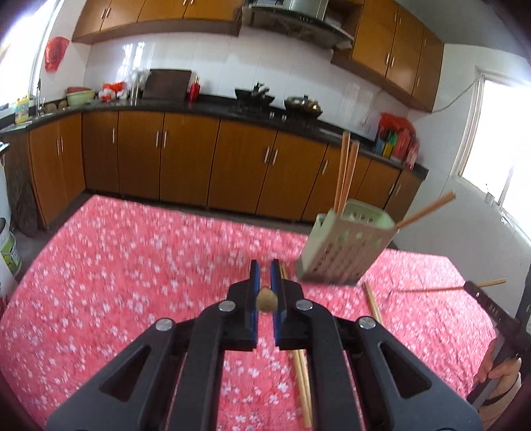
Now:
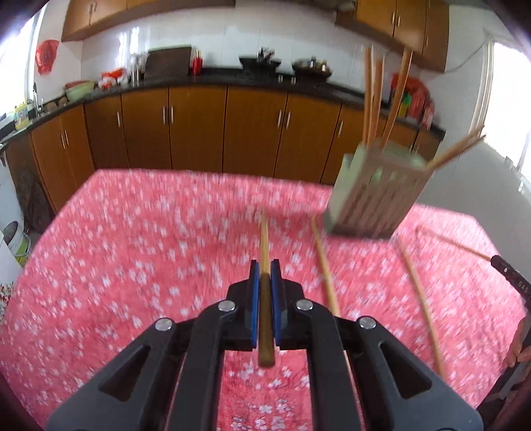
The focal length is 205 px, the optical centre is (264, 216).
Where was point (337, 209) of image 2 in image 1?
[307, 260]
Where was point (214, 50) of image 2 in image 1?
[213, 78]
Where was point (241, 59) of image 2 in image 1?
[237, 90]
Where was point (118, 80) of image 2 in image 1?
[117, 94]
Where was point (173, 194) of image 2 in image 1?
[165, 232]
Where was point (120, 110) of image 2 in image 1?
[116, 127]
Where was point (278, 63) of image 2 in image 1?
[271, 98]
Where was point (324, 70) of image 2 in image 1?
[315, 109]
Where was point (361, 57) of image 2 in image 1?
[352, 96]
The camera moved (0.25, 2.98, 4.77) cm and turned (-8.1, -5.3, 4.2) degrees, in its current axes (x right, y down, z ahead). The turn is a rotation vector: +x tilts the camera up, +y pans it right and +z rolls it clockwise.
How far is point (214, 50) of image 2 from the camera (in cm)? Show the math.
Same point in image 1: (213, 78)
Lens distortion: too large to triangulate
Estimated depth: about 126.0 cm
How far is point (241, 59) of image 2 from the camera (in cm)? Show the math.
Same point in image 1: (237, 90)
Lens distortion: too large to triangulate
Estimated depth: about 111.9 cm
